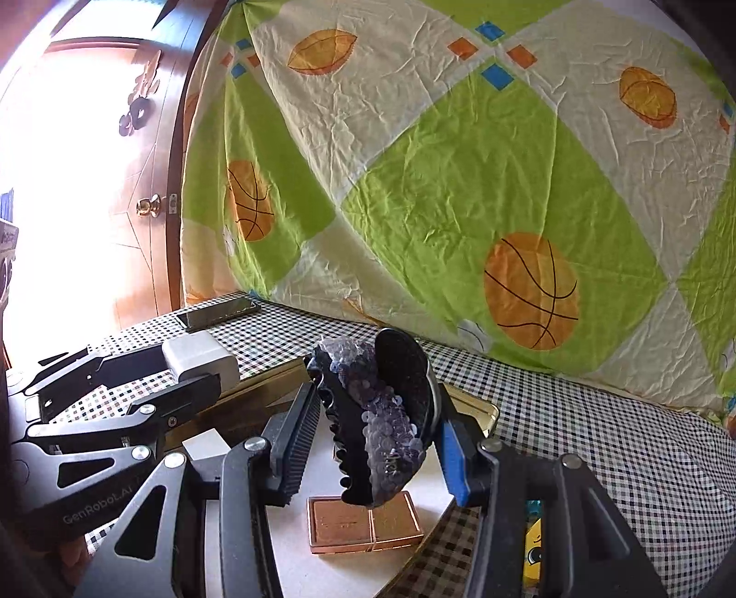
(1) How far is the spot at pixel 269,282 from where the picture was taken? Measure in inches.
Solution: 20.1
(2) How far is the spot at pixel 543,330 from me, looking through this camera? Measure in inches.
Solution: 13.8
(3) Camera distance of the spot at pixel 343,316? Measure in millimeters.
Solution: 507
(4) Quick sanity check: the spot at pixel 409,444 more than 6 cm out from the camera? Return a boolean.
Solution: True
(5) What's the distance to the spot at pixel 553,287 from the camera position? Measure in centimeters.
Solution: 32.8
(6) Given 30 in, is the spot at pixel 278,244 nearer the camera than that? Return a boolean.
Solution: True
